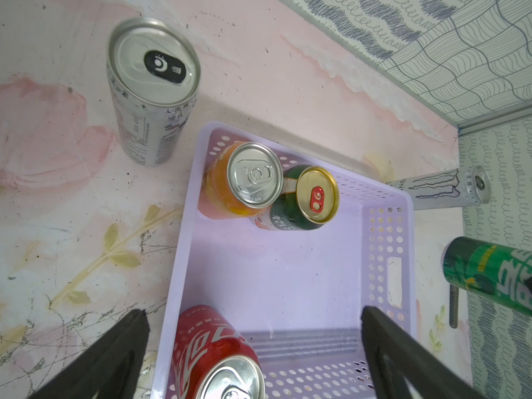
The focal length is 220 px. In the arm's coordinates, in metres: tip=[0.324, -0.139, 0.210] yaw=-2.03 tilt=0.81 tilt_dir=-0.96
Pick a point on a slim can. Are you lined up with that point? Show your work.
Slim can: pixel (152, 59)
Where the gripper would land if lowered straight down: (180, 274)
Error right in the image ≈ -0.050 m
Error up in the image ≈ 0.135 m
Image right, in the arm's axes = (cos(yaw), sin(yaw)) = (cos(-2.03), sin(-2.03)) = (-0.443, -0.896)
Image up, in the arm's axes = (-sin(yaw), cos(yaw)) = (0.896, -0.443)
Move = error right × image right + error up × image up = -0.050 × (-0.443, -0.896) + 0.135 × (0.896, -0.443) = (0.143, -0.015) m
Goal = tip + move = (0.324, -0.139) + (0.143, -0.015) = (0.467, -0.154) m
Length of the move = √(0.143² + (-0.015)²) = 0.144 m
Lined up (within 0.02 m)? 0.144 ≥ 0.02, so no
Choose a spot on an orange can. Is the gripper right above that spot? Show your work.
Orange can: pixel (241, 187)
Where the gripper would land if lowered straight down: (180, 274)
Error right in the image ≈ 0.026 m
Error up in the image ≈ 0.074 m
Image right, in the arm's axes = (cos(yaw), sin(yaw)) = (cos(-2.03), sin(-2.03)) = (-0.443, -0.896)
Image up, in the arm's axes = (-sin(yaw), cos(yaw)) = (0.896, -0.443)
Move = error right × image right + error up × image up = 0.026 × (-0.443, -0.896) + 0.074 × (0.896, -0.443) = (0.055, -0.056) m
Goal = tip + move = (0.324, -0.139) + (0.055, -0.056) = (0.379, -0.195) m
Length of the move = √(0.055² + (-0.056)²) = 0.078 m
Lined up (within 0.02 m)? 0.078 ≥ 0.02, so no
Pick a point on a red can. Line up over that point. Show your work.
Red can: pixel (214, 359)
Where the gripper would land if lowered straight down: (180, 274)
Error right in the image ≈ 0.011 m
Error up in the image ≈ -0.046 m
Image right, in the arm's axes = (cos(yaw), sin(yaw)) = (cos(-2.03), sin(-2.03)) = (-0.443, -0.896)
Image up, in the arm's axes = (-sin(yaw), cos(yaw)) = (0.896, -0.443)
Move = error right × image right + error up × image up = 0.011 × (-0.443, -0.896) + (-0.046) × (0.896, -0.443) = (-0.046, 0.011) m
Goal = tip + move = (0.324, -0.139) + (-0.046, 0.011) = (0.278, -0.128) m
Length of the move = √((-0.046)² + 0.011²) = 0.047 m
Lined up to begin with (within 0.02 m)? 0.047 ≥ 0.02, so no
